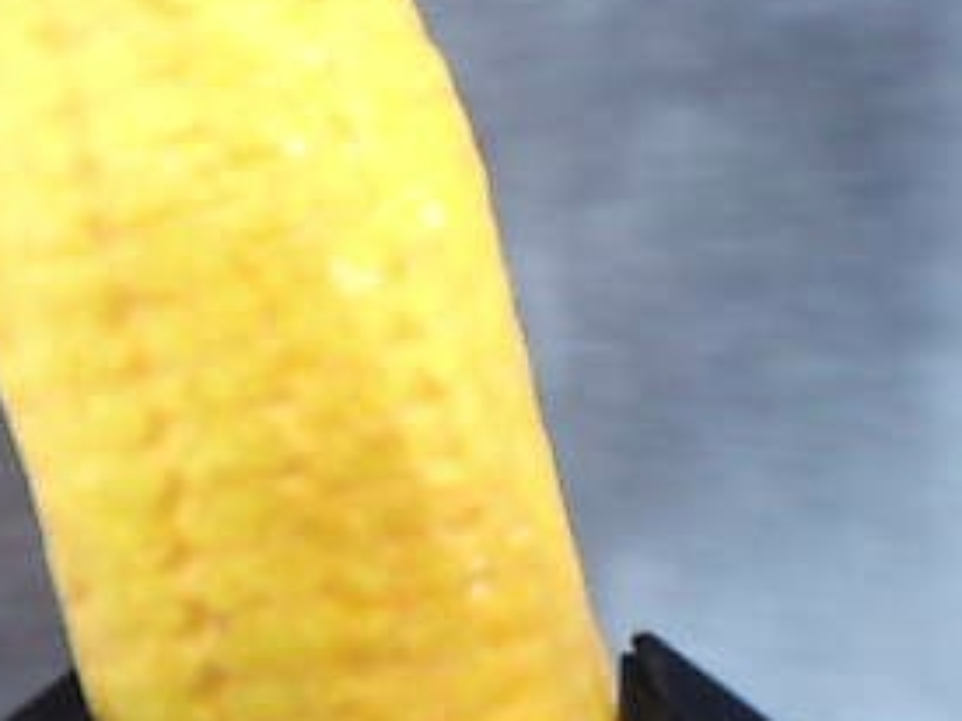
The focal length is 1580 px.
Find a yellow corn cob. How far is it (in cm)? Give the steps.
Location: (201, 131)
Opposite edges: (28, 476), (525, 357)
Apparent span = sqrt((525 - 28)^2 + (476 - 357)^2) = 511 px
Actual span ≈ 3.8 cm
Distance = focal length * actual span / apparent span = 1580 * 3.8 / 511 = 11.7 cm
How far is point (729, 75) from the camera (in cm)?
15.3
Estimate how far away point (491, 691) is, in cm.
11.3
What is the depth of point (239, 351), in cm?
11.0
